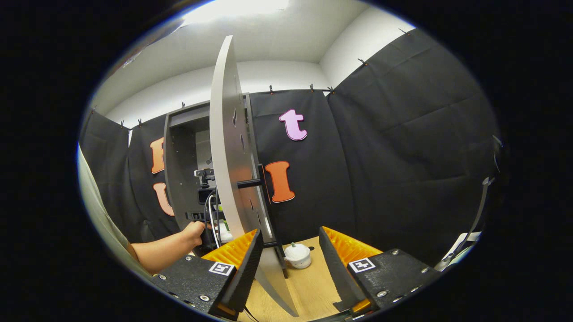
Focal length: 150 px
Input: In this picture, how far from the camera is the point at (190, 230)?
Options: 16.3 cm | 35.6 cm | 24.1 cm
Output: 24.1 cm
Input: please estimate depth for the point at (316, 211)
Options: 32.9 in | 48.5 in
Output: 32.9 in
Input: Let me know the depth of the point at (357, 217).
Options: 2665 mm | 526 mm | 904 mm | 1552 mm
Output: 904 mm
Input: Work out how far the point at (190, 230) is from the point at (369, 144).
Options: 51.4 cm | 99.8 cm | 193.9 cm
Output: 99.8 cm
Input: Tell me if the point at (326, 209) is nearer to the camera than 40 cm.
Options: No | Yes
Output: No
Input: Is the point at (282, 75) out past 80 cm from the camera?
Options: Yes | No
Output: Yes
